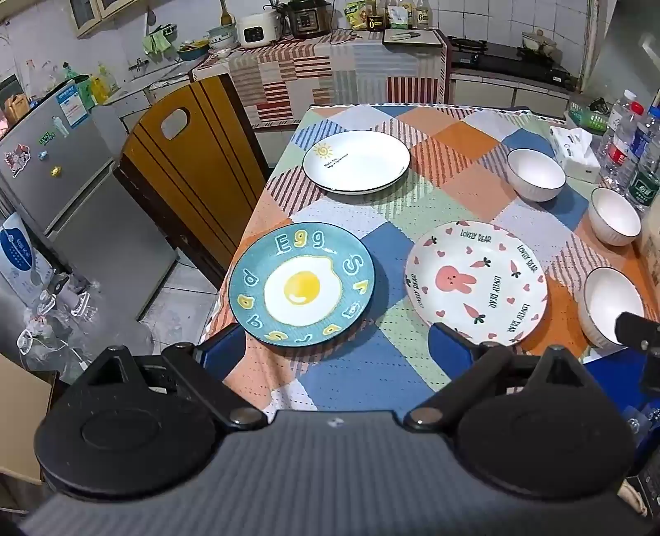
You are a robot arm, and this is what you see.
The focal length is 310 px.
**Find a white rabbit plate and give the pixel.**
(x=477, y=285)

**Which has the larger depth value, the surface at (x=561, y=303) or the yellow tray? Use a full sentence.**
No yellow tray in view, so I can't say.

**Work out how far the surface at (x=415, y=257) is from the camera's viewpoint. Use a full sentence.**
Relative to the camera, the surface at (x=415, y=257) sits at a depth of 41.0 centimeters.

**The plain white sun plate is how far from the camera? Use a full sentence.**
The z-distance from the camera to the plain white sun plate is 59.5 centimeters.

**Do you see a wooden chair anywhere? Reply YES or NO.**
YES

